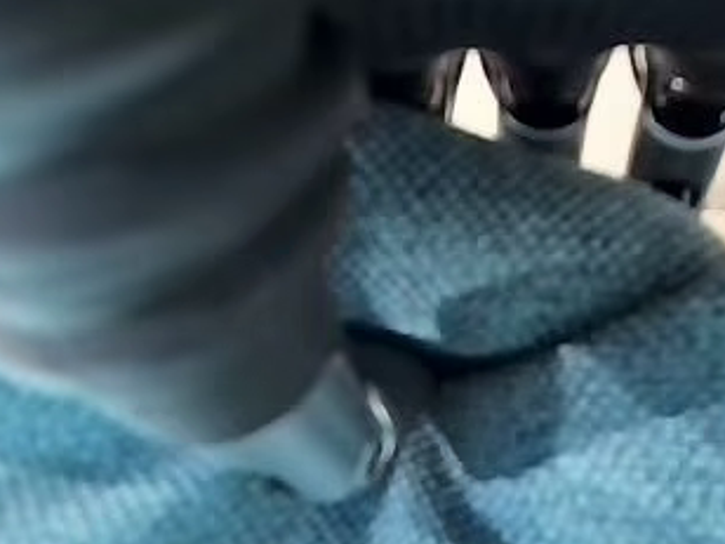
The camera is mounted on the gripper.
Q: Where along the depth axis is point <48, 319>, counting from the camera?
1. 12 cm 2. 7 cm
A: 2. 7 cm
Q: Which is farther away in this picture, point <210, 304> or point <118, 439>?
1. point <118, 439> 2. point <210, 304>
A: 1. point <118, 439>
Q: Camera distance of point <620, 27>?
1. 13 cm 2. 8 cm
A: 2. 8 cm
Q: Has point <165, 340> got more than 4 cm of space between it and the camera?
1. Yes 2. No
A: 1. Yes
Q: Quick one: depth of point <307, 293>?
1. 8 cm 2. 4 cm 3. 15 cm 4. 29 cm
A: 1. 8 cm
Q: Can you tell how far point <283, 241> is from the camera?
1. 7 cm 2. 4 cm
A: 1. 7 cm
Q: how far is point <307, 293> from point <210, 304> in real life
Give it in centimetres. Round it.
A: 1 cm
